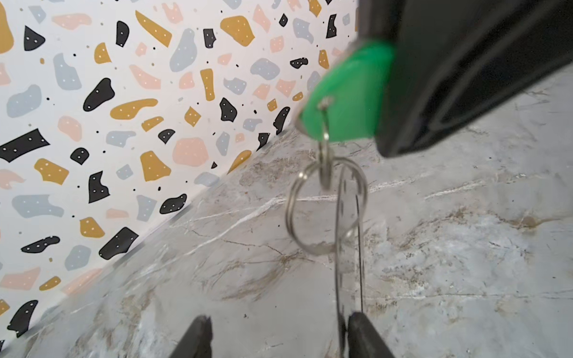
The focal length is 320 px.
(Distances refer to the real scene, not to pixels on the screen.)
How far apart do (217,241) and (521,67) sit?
1.411 ft

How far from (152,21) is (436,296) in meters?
0.471

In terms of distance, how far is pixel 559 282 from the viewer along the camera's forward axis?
0.943 ft

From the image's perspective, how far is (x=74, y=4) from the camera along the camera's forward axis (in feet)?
1.239

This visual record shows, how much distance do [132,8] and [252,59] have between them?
202 millimetres

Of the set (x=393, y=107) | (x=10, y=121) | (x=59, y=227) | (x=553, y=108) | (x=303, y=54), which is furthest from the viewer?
(x=303, y=54)

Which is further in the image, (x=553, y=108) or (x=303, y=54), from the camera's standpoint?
(x=303, y=54)

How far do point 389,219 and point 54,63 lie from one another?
453mm

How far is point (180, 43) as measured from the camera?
46.9 centimetres

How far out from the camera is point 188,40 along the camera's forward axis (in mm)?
473

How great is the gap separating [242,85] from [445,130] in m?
0.516

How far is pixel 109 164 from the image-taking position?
46.8 cm

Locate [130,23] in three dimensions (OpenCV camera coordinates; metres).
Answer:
(-0.217, -0.201, 0.421)

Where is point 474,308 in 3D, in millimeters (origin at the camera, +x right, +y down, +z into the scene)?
(165, 105, 294)

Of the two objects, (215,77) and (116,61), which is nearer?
(116,61)

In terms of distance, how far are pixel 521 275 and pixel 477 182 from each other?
0.112 meters

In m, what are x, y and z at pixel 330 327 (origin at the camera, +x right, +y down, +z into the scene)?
(0.042, 0.133, 0.322)

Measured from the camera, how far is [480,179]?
0.383m

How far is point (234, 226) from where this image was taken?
0.463 m

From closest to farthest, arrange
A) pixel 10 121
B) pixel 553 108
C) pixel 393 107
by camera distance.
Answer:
pixel 393 107 → pixel 10 121 → pixel 553 108

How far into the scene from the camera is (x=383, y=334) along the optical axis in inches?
11.93

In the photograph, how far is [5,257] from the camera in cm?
42.8
